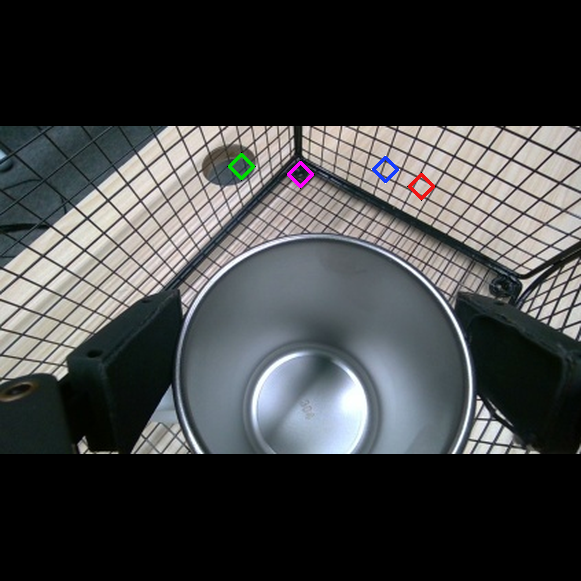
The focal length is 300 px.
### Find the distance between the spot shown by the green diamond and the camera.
27.0cm

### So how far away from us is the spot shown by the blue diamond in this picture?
26.1cm

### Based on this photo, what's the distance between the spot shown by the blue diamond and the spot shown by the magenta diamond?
7.6cm

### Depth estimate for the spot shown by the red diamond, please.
25.1cm

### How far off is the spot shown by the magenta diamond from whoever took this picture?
25.8cm

